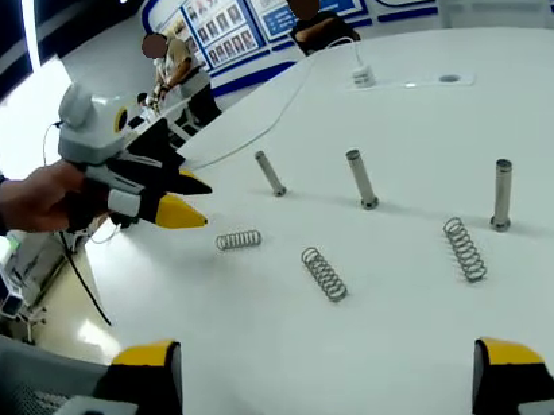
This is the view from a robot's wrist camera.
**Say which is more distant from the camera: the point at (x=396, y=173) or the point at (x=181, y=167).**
the point at (x=181, y=167)

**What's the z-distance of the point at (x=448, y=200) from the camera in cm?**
21.1 cm

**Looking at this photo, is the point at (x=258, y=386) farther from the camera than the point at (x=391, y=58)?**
no

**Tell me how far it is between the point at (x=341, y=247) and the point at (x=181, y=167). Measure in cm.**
50.9 cm

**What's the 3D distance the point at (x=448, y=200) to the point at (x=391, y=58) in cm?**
56.0 cm

